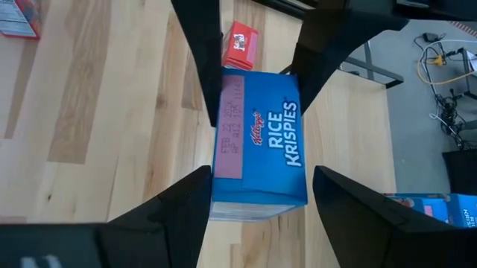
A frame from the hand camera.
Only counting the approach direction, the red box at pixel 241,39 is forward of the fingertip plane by 12.0 in.
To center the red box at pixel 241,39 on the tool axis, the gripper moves 0.5 in left and 2.5 in up.
